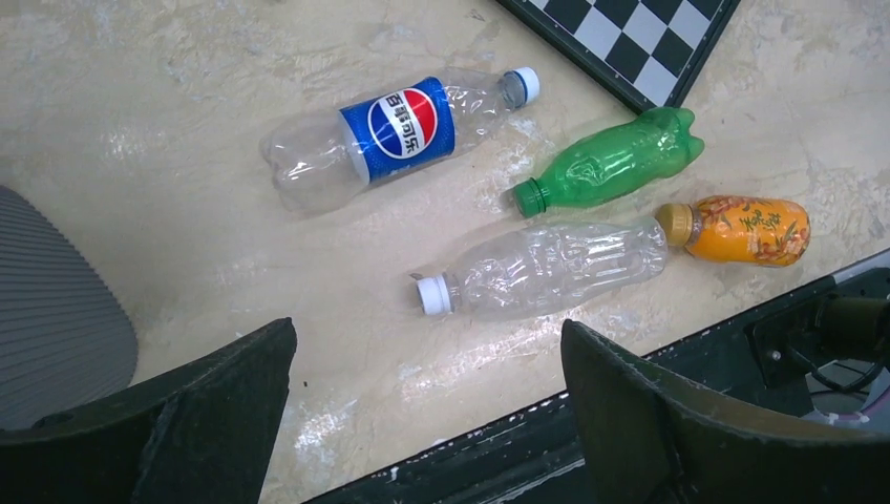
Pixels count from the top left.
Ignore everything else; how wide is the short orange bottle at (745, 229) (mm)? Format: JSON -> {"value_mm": 58}
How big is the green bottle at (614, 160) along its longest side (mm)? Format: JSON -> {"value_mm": 158}
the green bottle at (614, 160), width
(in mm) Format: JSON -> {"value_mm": 56}
